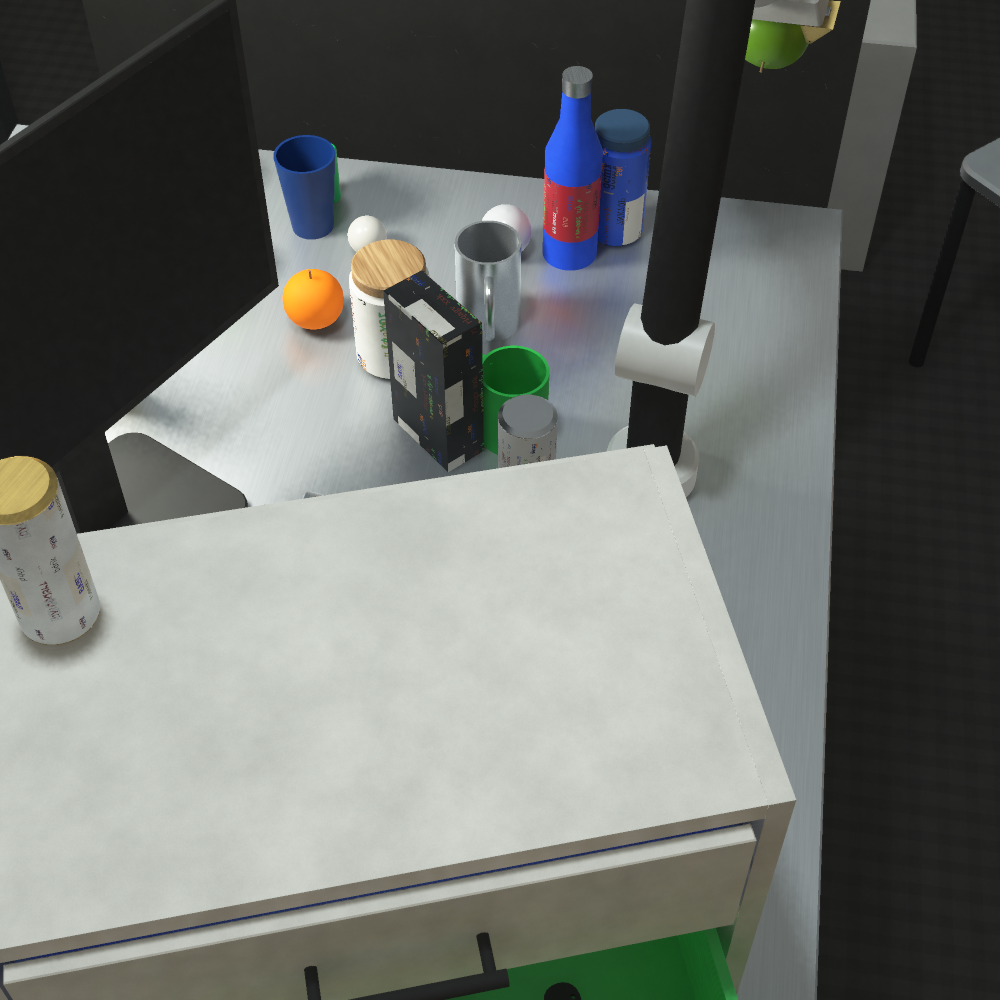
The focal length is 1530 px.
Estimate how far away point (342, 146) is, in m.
2.130
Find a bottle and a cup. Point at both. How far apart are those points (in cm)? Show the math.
Bottle: at (572, 178), depth: about 158.0 cm
Cup: at (307, 184), depth: about 164.1 cm
Gap in the image plane: about 28.1 cm
Depth gap = 164.1 - 158.0 = 6.1 cm
Total distance = sqrt(gap in the image plane^2 + depth gap^2) = sqrt(28.1^2 + 6.1^2) = 28.8 cm
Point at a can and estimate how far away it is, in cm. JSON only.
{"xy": [42, 555], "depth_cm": 92.8}
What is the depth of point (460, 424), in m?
1.454
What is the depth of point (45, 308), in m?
1.209
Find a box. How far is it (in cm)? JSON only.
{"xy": [435, 369], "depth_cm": 139.6}
